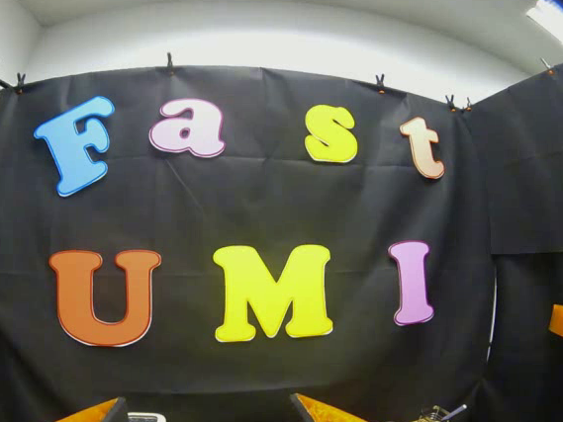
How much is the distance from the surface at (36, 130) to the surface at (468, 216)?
Just about 1312 millimetres.
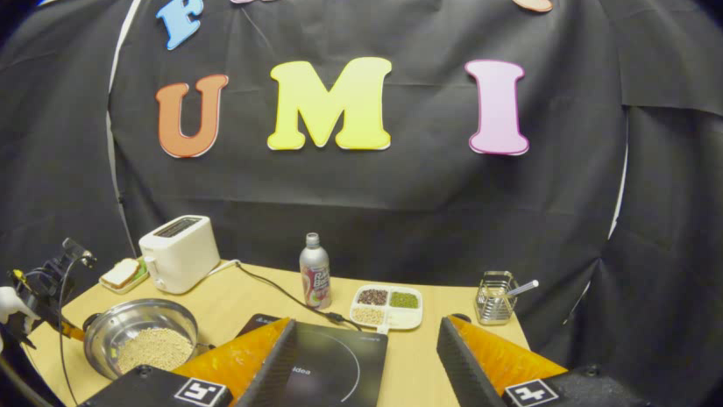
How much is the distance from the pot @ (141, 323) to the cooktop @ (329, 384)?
Just about 431 millimetres.
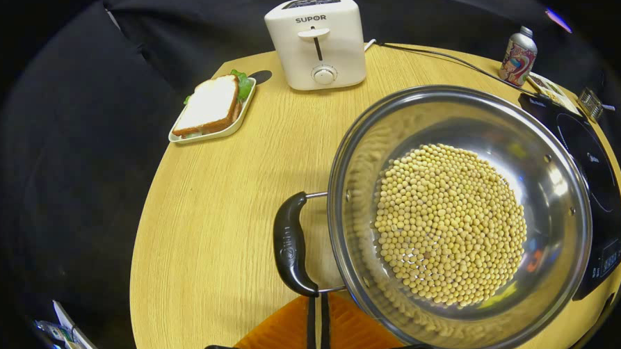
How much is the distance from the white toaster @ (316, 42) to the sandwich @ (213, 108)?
Just about 184 millimetres.
